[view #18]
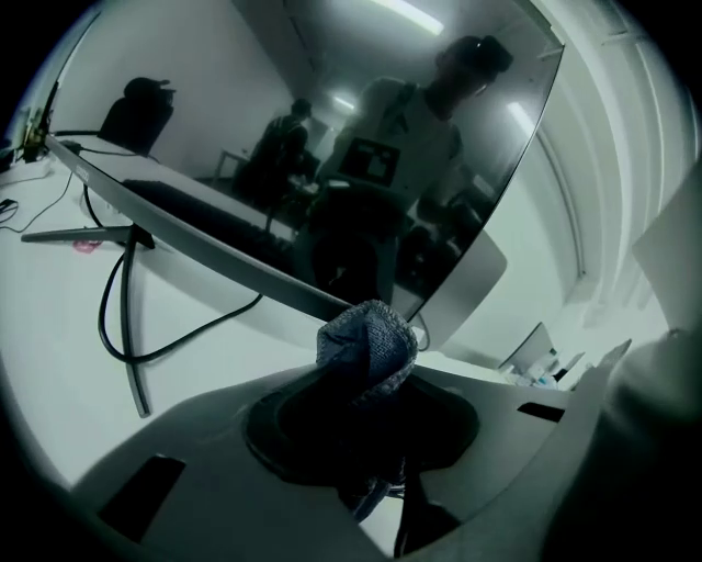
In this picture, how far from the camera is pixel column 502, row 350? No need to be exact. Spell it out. eighty-nine centimetres
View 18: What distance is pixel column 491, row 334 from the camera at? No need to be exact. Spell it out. seventy-seven centimetres
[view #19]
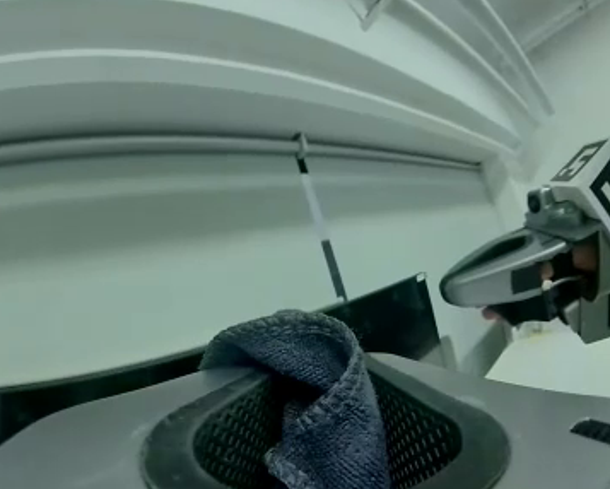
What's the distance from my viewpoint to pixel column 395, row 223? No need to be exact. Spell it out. one hundred eleven centimetres
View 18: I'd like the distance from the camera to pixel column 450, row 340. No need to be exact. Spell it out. seventy-two centimetres
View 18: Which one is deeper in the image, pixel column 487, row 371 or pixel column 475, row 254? pixel column 487, row 371
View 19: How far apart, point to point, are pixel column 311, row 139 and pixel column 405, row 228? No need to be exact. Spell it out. fifty-eight centimetres
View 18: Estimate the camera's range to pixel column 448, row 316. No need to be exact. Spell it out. twenty-nine centimetres
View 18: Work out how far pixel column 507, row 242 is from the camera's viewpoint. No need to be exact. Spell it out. fifty-five centimetres
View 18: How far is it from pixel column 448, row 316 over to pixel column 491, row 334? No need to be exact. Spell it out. eighty-one centimetres
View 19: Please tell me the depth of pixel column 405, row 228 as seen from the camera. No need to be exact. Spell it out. one hundred fourteen centimetres
